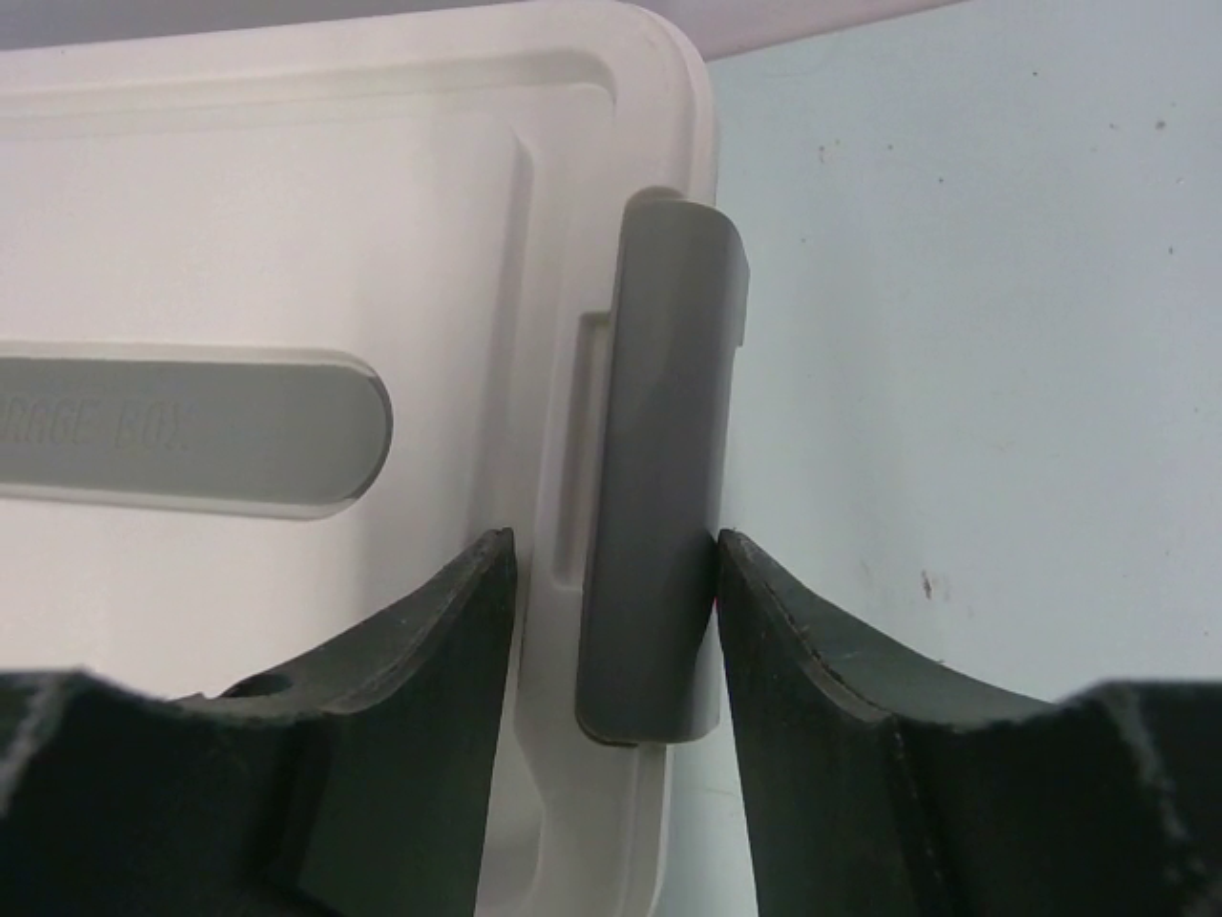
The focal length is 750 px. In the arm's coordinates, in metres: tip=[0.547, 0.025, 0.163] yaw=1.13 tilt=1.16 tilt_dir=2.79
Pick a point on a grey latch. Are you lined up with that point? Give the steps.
Grey latch: at (680, 300)
Going straight down, the gripper lands at: (613, 548)
Offset right in the picture ≈ 0.017 m
Offset up in the picture ≈ 0.043 m
Picture right, in the arm's axes = (cos(yaw), sin(yaw)) = (cos(1.13), sin(1.13)) = (0.427, 0.904)
Picture up, in the arm's axes = (-sin(yaw), cos(yaw)) = (-0.904, 0.427)
Move = offset right × picture right + offset up × picture up = 0.017 × (0.427, 0.904) + 0.043 × (-0.904, 0.427) = (-0.032, 0.034) m
New position = tip + move = (0.547, 0.025) + (-0.032, 0.034) = (0.515, 0.059) m
Distance to move = √((-0.032)² + 0.034²) = 0.047 m
Lined up (within 0.02 m)? 0.047 ≥ 0.02, so no
